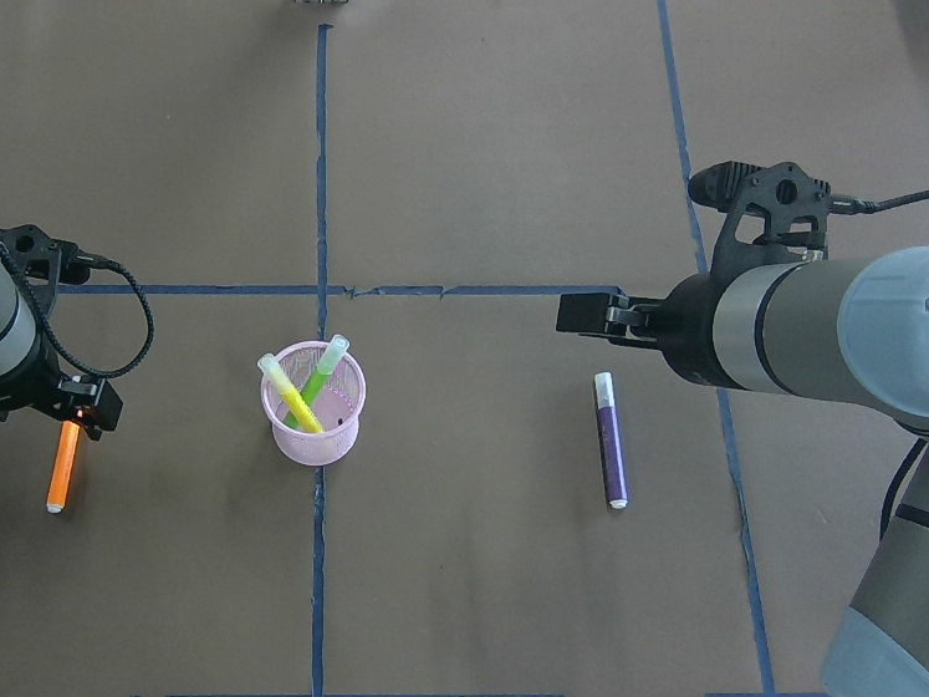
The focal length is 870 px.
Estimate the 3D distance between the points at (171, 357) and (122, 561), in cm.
20.6
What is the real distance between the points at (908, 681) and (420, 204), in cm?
64.2
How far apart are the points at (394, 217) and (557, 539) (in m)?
0.375
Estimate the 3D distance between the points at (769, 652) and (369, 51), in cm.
75.6
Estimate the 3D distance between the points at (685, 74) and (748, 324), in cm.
63.9
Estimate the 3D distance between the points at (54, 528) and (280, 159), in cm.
45.3
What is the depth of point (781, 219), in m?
0.525
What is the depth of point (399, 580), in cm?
79.6
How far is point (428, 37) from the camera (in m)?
1.019
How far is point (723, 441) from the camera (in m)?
0.844
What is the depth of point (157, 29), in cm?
102.0
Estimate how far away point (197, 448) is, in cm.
83.7
